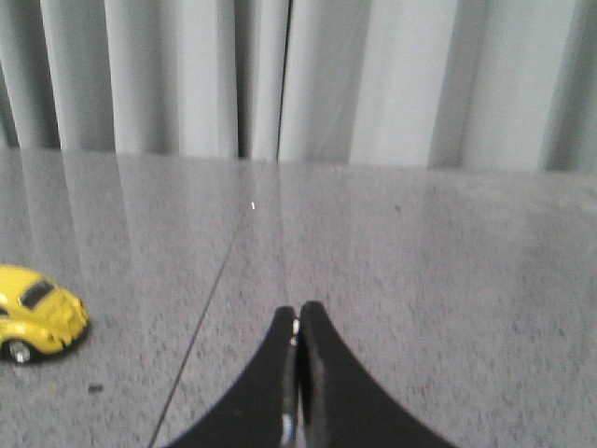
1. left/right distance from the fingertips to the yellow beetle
Left 6 inches.
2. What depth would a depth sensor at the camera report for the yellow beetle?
10 inches.
